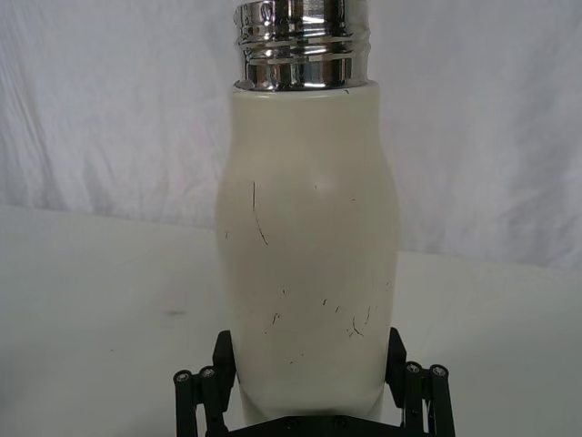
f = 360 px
- Give the depth of pixel (326, 276) relative to the camera. Roughly is fine.
- roughly 113mm
- Is the thermos located at (309, 247) nearer to the camera than pixel (140, 255), or the other way round?
- the thermos located at (309, 247)
- How much distance lies between pixel (291, 272) and the thermos located at (309, 247), point to point? Roughly is fine.
- roughly 11mm
- Tell me the distance between the camera and pixel (255, 238). Roughly is fine.
- roughly 111mm
- Work out how far pixel (541, 172) is from the camera's viewpoint. Roughly is fine.
- roughly 397mm
